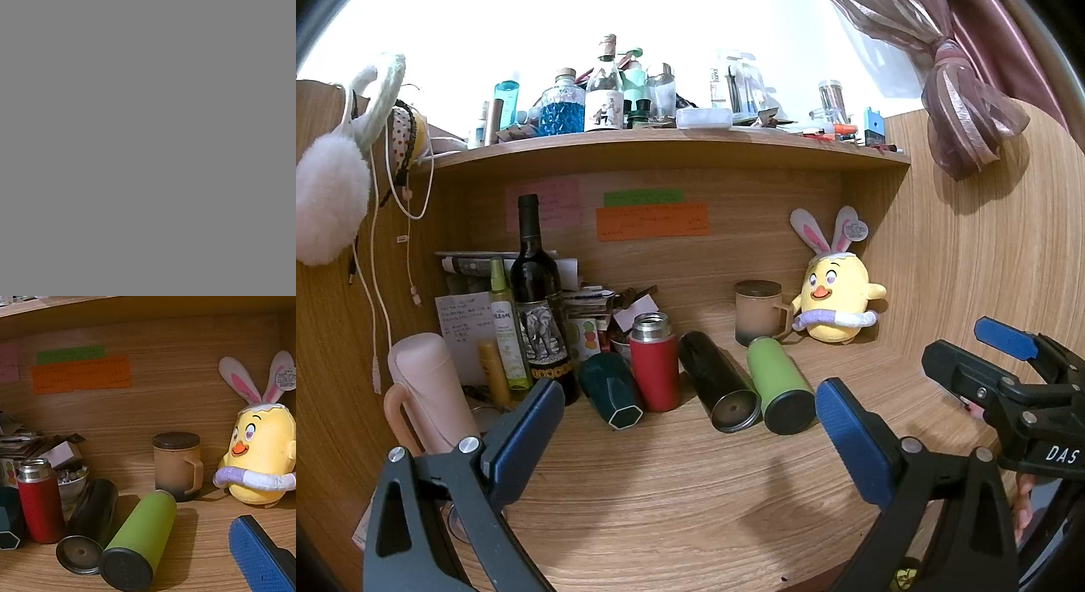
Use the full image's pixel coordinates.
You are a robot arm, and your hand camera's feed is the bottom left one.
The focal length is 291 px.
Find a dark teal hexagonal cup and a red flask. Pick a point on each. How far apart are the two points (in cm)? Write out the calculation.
Dark teal hexagonal cup: pixel (6, 522), depth: about 40.6 cm
Red flask: pixel (41, 501), depth: about 41.0 cm
Gap across the image: about 6.6 cm
Depth gap = 41.0 - 40.6 = 0.4 cm
Distance = sqrt(gap across the image^2 + depth gap^2) = sqrt(6.6^2 + 0.4^2) = 6.6 cm
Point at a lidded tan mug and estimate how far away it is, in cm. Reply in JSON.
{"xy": [178, 466], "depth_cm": 50.3}
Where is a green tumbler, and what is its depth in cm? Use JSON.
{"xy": [140, 543], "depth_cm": 31.3}
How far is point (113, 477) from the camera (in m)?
0.631
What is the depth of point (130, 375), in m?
0.574
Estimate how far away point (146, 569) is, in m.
0.293
